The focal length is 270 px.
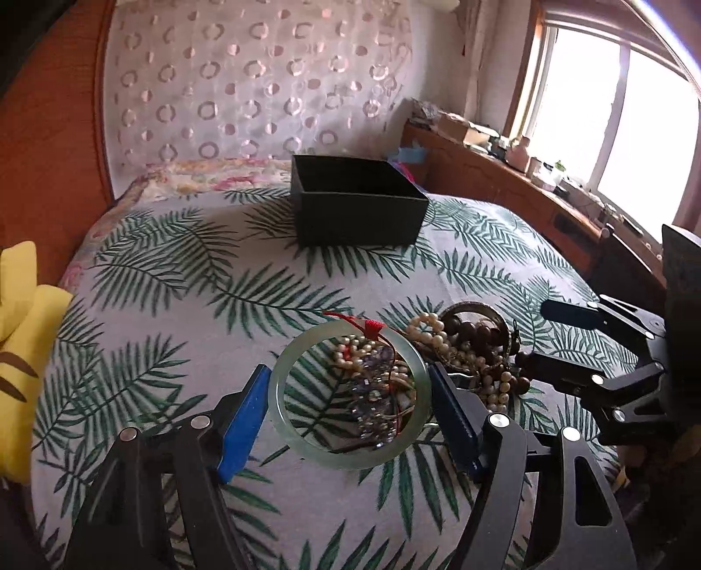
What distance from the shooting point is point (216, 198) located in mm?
308

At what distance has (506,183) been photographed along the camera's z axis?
1243mm

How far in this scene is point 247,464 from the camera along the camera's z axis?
4.51 inches

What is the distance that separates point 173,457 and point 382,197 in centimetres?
23.8

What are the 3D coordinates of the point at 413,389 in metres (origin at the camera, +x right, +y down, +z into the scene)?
(0.040, 0.057, 0.159)

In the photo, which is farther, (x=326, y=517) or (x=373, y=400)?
(x=373, y=400)

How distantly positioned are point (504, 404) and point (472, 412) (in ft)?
0.39

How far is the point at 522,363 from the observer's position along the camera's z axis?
162 mm

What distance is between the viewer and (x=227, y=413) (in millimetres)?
78

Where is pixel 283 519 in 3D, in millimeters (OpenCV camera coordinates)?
(-33, 109, 97)

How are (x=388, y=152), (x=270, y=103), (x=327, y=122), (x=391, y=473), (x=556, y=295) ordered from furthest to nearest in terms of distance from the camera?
(x=388, y=152) → (x=327, y=122) → (x=270, y=103) → (x=556, y=295) → (x=391, y=473)

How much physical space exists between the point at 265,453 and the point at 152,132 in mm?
2231

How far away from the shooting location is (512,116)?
1379mm

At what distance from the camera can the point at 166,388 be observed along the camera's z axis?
0.435ft

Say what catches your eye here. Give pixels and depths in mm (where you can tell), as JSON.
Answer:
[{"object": "cluttered wooden shelf", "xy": [526, 175]}, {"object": "open black box", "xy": [355, 201], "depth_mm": 230}, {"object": "yellow cushion", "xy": [22, 333]}, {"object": "pale green jade bangle", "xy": [280, 407]}]

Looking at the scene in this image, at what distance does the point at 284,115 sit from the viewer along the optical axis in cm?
162.9

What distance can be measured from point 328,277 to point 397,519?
0.19 meters

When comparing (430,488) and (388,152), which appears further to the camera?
(388,152)
